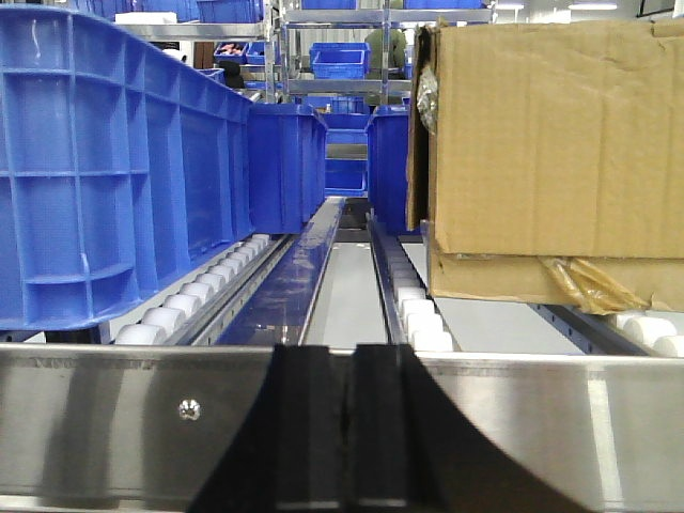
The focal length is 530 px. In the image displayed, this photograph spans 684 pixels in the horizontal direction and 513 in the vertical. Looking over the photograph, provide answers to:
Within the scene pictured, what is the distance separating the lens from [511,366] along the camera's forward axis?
231mm

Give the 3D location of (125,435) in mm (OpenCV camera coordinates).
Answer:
(-93, 83, 229)

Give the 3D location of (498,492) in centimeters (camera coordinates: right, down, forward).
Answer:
(2.0, 3.2, 6.8)

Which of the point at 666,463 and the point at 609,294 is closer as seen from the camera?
the point at 666,463

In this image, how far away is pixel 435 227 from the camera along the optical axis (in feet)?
1.231

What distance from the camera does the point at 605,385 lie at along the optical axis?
0.747ft

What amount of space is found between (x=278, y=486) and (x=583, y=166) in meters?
0.348

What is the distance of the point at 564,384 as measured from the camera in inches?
9.04

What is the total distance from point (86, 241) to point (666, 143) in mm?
368

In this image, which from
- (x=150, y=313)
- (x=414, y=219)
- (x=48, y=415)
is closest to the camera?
(x=48, y=415)

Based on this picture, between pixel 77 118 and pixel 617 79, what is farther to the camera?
pixel 617 79

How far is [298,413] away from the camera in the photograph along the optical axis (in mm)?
89

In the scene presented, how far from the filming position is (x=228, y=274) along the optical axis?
0.453m

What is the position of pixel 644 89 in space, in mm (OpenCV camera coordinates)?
(199, -101, 353)

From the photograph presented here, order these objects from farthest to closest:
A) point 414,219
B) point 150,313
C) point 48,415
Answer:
1. point 414,219
2. point 150,313
3. point 48,415

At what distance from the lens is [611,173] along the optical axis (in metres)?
0.363

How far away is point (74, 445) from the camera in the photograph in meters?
0.228

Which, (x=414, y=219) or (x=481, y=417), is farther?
(x=414, y=219)

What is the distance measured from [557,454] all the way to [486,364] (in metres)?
0.048

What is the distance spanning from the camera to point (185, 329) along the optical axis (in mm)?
322

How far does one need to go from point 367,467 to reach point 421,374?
0.087ft

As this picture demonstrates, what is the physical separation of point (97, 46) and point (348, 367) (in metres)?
0.251

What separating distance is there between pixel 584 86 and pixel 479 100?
68 millimetres
